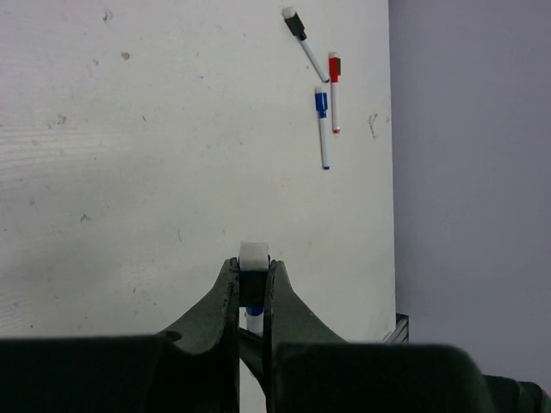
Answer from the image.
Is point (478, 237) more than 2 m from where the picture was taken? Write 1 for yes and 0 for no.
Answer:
0
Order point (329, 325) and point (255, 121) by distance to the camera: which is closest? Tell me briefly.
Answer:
Going with point (255, 121).
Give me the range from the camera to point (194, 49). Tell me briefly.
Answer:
Its depth is about 0.30 m.
